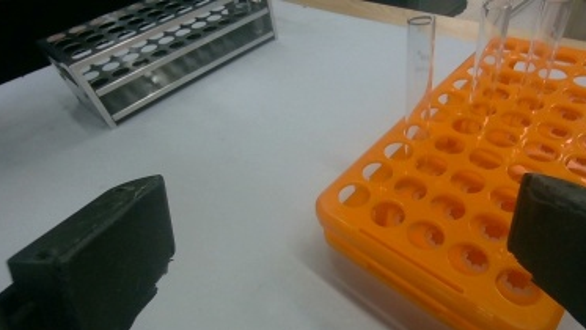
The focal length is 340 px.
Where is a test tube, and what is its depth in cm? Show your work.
Location: (492, 51)
Endpoints: (477, 49), (503, 52)
Span in the image = sqrt((503 - 477)**2 + (52 - 49)**2) = 26 px
True span ~ 1.6 cm
Distance from the camera = focal length * true span / span in the image = 340 * 1.6 / 26 = 20.9 cm
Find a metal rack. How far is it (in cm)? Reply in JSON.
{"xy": [128, 57], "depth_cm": 35.5}
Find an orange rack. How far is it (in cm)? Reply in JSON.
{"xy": [417, 208], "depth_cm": 18.0}
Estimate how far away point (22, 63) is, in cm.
51.6
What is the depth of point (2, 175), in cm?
33.2
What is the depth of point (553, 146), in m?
0.199
